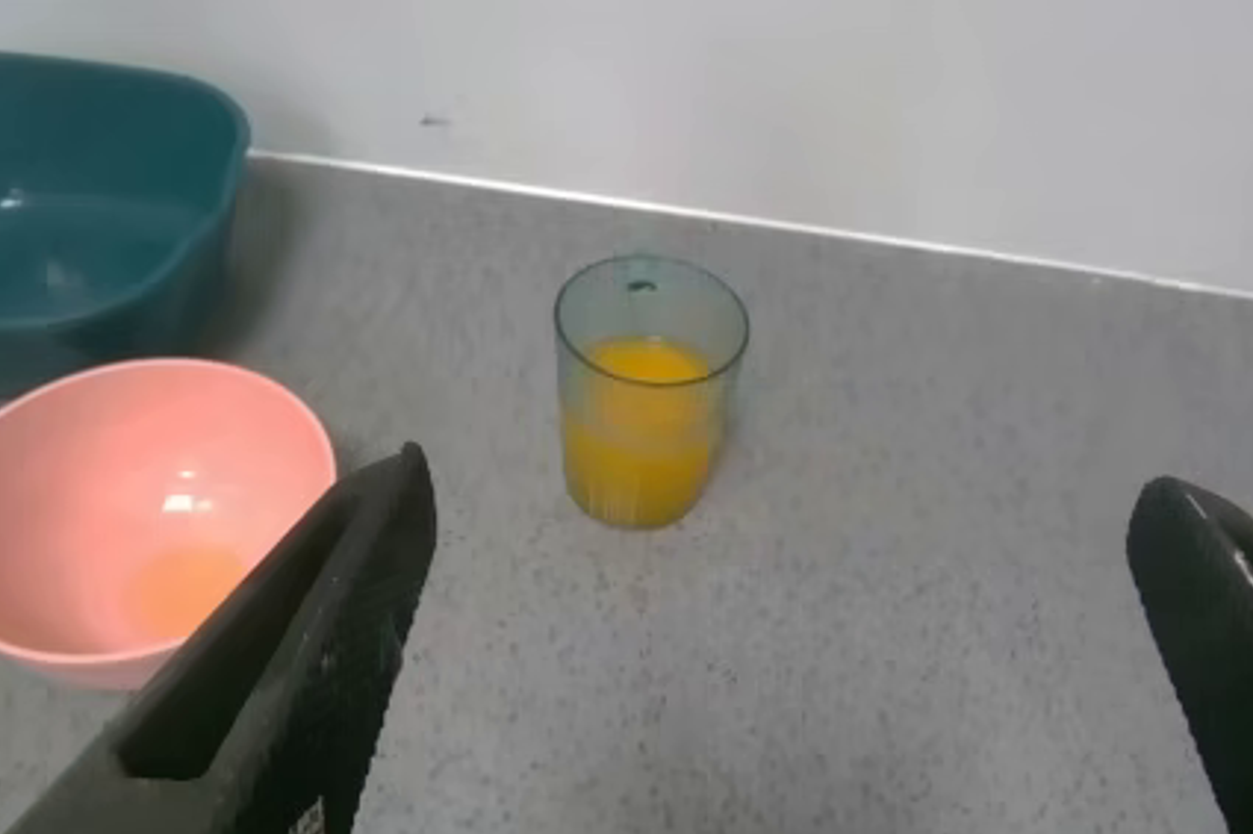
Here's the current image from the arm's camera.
Tell me the width of the liquid at (638, 428) in the real world.
[1] 0.070 m
[2] 0.035 m
Answer:
[1]
What's the actual width across the cup?
[1] 0.073 m
[2] 0.152 m
[3] 0.035 m
Answer:
[1]
Okay, and how long is the cup?
[1] 0.125 m
[2] 0.274 m
Answer:
[1]
What is the distance between the camera and the liquid at (638, 428)?
[1] 0.410 m
[2] 0.190 m
Answer:
[1]
